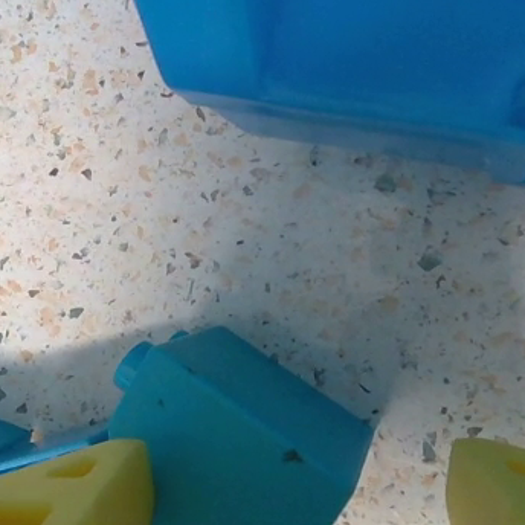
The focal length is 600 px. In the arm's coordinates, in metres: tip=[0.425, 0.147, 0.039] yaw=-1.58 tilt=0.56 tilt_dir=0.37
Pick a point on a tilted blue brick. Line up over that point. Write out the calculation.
Tilted blue brick: at (234, 478)
Going straight down, the gripper lands at: (298, 469)
Gap right in the image ≈ -0.008 m
Gap up in the image ≈ 0.000 m
Image right, in the arm's axes = (cos(yaw), sin(yaw)) = (cos(-1.58), sin(-1.58)) = (-0.009, -1.000)
Image up, in the arm's axes = (-sin(yaw), cos(yaw)) = (1.000, -0.009)
Move = gap right * image right + gap up * image up = -0.008 * (-0.009, -1.000) + 0.000 * (1.000, -0.009) = (0.000, 0.008) m
Goal = tip + move = (0.425, 0.147) + (0.000, 0.008) = (0.425, 0.155) m
Distance to move = sqrt(0.000^2 + 0.008^2) = 0.008 m
Already lined up (within 0.02 m)? 0.008 < 0.02, so yes
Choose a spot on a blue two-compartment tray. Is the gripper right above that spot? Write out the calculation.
Blue two-compartment tray: at (409, 45)
Going straight down, the gripper lands at: (298, 469)
Gap right in the image ≈ 0.020 m
Gap up in the image ≈ 0.053 m
Image right, in the arm's axes = (cos(yaw), sin(yaw)) = (cos(-1.58), sin(-1.58)) = (-0.009, -1.000)
Image up, in the arm's axes = (-sin(yaw), cos(yaw)) = (1.000, -0.009)
Move = gap right * image right + gap up * image up = 0.020 * (-0.009, -1.000) + 0.053 * (1.000, -0.009) = (0.053, -0.020) m
Goal = tip + move = (0.425, 0.147) + (0.053, -0.020) = (0.478, 0.127) m
Distance to move = sqrt(0.053^2 + (-0.020)^2) = 0.057 m
Lined up (within 0.02 m)? 0.057 >= 0.02, so no
